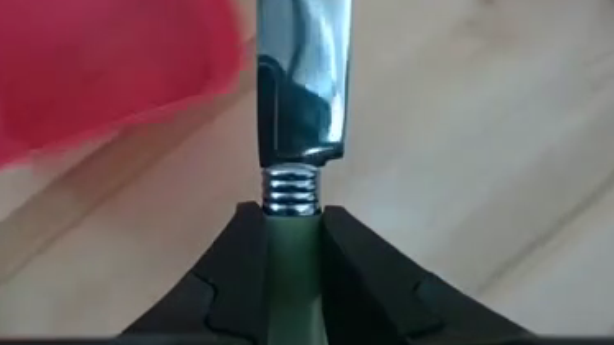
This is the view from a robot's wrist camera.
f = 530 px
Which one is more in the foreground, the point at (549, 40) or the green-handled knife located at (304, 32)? green-handled knife located at (304, 32)
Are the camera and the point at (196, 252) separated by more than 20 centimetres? yes
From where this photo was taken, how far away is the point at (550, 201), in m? 0.280
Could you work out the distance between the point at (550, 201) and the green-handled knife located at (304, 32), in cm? 22.0
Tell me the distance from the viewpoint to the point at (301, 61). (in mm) 100
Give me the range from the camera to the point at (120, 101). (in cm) 24.5
